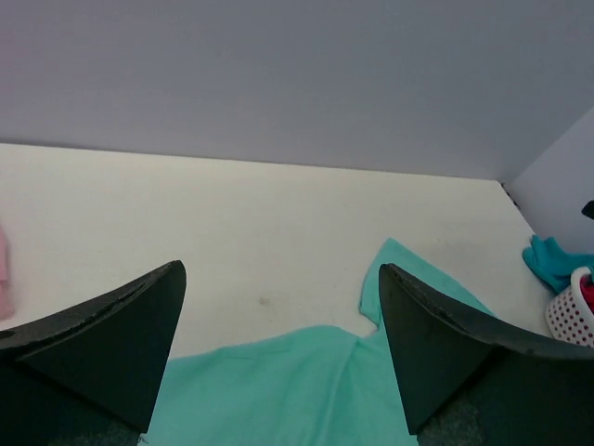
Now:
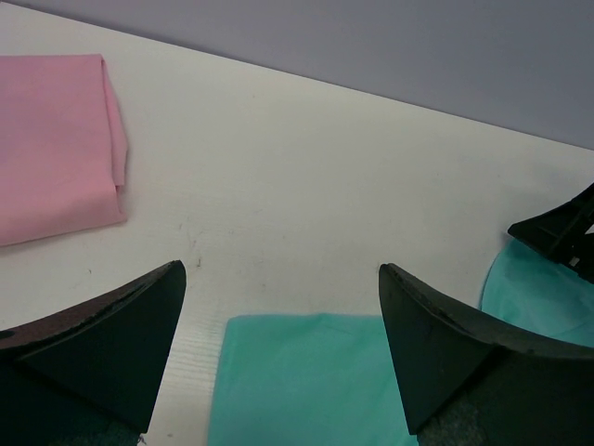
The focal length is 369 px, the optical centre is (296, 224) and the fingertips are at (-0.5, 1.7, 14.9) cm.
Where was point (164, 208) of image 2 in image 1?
[53, 293]
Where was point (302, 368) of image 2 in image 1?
[210, 399]
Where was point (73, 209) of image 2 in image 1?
out of view
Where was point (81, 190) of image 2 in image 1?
out of view
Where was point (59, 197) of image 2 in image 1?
out of view
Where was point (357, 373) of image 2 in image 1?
[260, 393]
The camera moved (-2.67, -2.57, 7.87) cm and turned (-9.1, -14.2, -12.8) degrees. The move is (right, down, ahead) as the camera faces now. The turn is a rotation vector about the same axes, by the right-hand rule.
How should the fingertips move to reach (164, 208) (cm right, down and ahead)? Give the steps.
In image 1: (53, 293)
Lens distortion: small
Without the rotation = (53, 293) rotated by (9.1, 14.2, 12.8) degrees = (167, 190)
Disparity in y = 190 - 208 = -18 px
Pixels from centre = 190 - 224 = -34 px
Depth = (focal length * move down - pixels from centre * move ahead) / disparity = (369 * (-2.57) - (-34) * 7.87) / (-18) = (-948.33 - (-267.58)) / (-18) = -680.75 / (-18) = 37.8 cm
Right of the camera = (x - centre x) * depth / focal length = (164 - 296) * 37.8 / 369 = -13.5 cm
Down from the camera = (y - centre y) * depth / focal length = (208 - 224) * 37.8 / 369 = -1.6 cm
From the fingertips = (right, down, depth) - fingertips = (-13.5, -1.6, 37.8) - (-0.5, 1.7, 14.9) = (-13.0, -3.3, 22.9) cm
If I closed now, would that point be between the fingertips? no
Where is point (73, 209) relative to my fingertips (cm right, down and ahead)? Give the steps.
In image 1: out of view, so can't triangulate
Depth ~ 31.5 cm
Right of the camera ~ -19.2 cm
Down from the camera ~ -1.3 cm
From the fingertips = (right, down, depth) - fingertips = (-19.2, -1.3, 31.5) - (-0.5, 1.7, 14.9) = (-18.7, -3.0, 16.6) cm
If I closed now, would that point be between the fingertips? no
